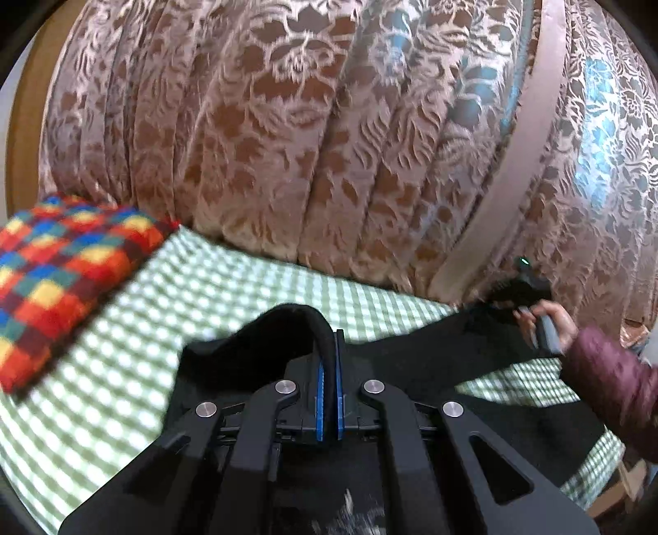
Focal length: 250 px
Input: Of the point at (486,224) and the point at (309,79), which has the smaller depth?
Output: the point at (309,79)
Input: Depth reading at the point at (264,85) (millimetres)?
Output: ~298 millimetres
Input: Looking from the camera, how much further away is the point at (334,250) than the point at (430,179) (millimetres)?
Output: ~95 millimetres
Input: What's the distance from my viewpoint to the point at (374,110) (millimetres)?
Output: ~328 millimetres
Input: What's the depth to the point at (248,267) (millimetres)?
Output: ~450 millimetres
